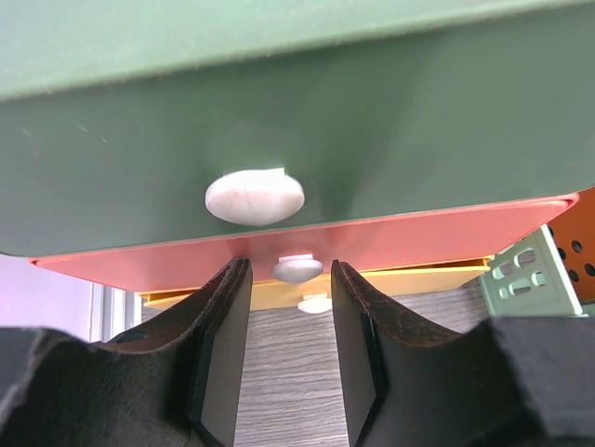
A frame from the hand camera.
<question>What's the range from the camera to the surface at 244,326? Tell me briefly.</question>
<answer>Approximately 132mm.</answer>
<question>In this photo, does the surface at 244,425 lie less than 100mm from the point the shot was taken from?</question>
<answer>Nope.</answer>
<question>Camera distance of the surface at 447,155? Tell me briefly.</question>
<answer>It's about 80mm away.</answer>
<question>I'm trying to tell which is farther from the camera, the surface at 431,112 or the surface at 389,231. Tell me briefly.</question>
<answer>The farther one is the surface at 389,231.</answer>
